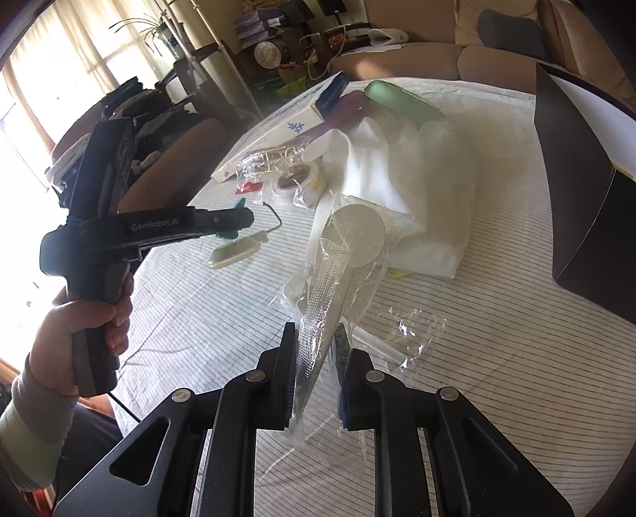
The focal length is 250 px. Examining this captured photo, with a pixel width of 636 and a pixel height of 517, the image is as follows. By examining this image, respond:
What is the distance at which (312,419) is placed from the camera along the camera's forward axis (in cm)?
14.9

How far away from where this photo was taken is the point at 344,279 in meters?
0.089

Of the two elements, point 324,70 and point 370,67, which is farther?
point 324,70

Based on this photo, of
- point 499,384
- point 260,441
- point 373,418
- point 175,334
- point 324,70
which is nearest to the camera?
point 373,418

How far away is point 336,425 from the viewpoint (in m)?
0.141

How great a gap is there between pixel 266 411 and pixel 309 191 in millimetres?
230

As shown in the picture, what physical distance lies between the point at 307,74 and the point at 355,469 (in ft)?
4.918

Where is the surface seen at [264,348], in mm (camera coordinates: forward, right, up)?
(196, -40, -71)

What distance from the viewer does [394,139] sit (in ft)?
0.717

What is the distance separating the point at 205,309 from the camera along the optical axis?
247mm

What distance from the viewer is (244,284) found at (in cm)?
24.6

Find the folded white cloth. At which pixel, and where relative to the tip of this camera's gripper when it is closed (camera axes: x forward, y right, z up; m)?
(417, 190), offset (0.058, 0.088, 0.098)

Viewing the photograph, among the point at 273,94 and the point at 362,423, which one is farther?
the point at 273,94

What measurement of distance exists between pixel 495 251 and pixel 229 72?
1.677 m

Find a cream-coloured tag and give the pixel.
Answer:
(234, 250)

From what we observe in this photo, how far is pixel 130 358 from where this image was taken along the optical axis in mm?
248

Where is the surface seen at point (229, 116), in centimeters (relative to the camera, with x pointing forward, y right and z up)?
(84.7, -34.2, 61.2)

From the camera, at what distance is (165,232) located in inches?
5.18

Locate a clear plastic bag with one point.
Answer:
(342, 278)

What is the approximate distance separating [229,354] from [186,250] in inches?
7.61
